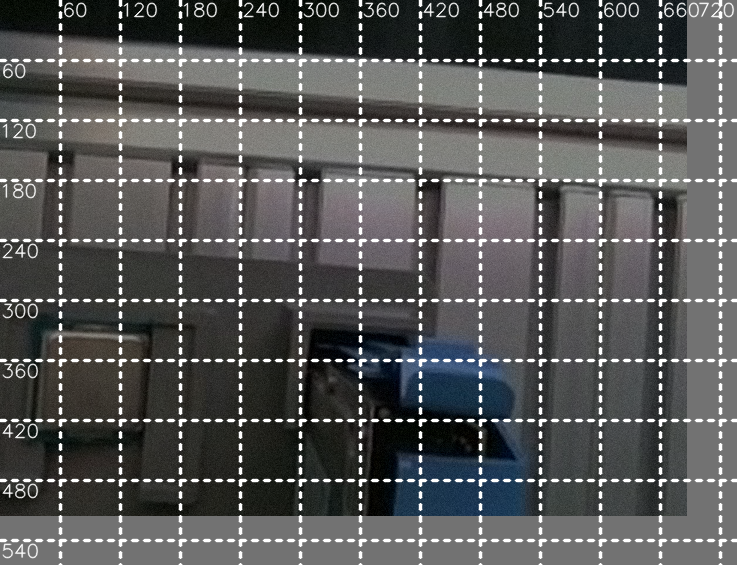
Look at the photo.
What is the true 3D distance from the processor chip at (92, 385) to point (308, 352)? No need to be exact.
It comes to 0.07 m.

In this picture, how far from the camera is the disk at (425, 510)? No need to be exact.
Depth: 0.14 m.

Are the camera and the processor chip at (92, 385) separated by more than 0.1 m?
yes

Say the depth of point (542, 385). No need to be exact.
Approximately 0.30 m.

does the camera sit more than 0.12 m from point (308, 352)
yes

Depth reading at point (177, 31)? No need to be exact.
Around 1.07 m.

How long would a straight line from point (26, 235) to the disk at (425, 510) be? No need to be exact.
My estimate is 0.19 m.

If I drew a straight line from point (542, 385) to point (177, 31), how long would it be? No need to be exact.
I'd say 0.87 m.

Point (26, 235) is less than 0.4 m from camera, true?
yes

